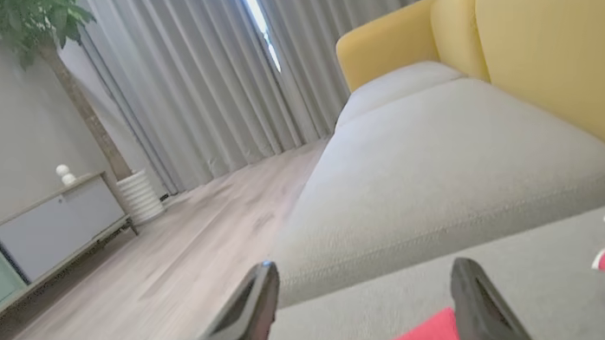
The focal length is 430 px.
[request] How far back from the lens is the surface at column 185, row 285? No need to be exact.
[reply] 6 feet
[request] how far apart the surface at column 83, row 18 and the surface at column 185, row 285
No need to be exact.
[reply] 8 feet
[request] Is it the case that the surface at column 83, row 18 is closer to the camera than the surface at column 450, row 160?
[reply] no
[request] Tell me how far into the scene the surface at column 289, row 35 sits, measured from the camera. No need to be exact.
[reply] 12 feet
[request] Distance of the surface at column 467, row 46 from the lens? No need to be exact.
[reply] 5 feet
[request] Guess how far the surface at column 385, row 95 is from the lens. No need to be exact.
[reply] 6 feet
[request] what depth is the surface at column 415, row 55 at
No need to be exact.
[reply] 9 feet
